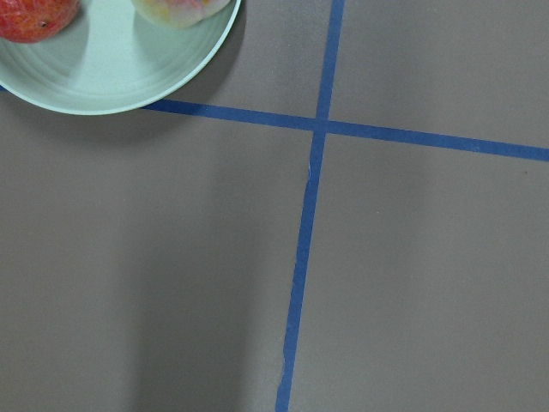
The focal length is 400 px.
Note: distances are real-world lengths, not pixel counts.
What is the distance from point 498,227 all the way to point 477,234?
18 mm

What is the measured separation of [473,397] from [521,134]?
21.1cm

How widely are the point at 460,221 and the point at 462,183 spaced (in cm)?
3.1

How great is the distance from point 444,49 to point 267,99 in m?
0.15

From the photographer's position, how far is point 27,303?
0.32m

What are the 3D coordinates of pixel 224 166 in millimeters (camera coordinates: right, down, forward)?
(-40, -31, 317)

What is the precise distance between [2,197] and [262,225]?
0.21 metres

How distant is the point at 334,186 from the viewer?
315 millimetres

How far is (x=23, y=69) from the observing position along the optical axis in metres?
0.31

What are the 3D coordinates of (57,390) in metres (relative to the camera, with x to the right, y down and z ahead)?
(-0.173, 0.148, 0.314)

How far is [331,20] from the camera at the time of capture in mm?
319

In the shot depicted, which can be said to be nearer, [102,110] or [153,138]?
[102,110]

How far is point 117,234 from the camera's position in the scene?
31.7 centimetres

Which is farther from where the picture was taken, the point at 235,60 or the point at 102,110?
the point at 235,60

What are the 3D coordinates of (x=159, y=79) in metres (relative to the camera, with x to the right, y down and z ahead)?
(-0.090, -0.098, 0.311)

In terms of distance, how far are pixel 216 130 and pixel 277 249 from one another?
107mm

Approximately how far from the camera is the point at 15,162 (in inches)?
12.61

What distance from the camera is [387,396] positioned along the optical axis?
30.9cm

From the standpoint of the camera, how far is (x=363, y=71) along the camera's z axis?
31.7 cm

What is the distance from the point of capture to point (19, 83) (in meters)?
0.30
